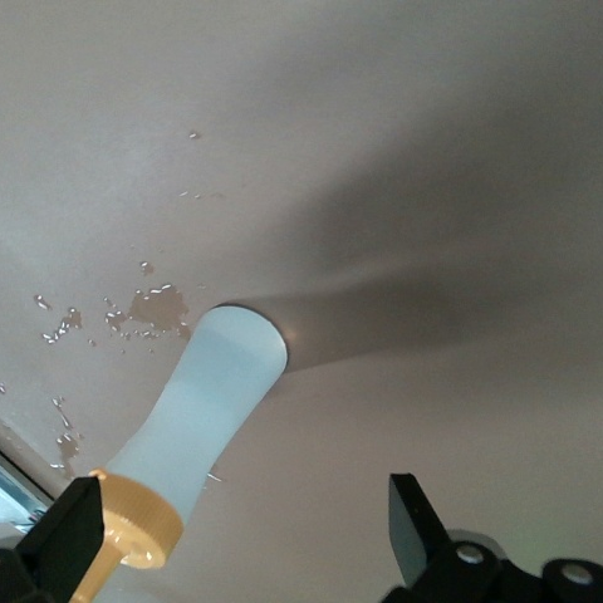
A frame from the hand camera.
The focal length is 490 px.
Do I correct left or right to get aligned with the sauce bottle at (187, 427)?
left

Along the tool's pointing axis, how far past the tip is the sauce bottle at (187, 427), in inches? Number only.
3.9

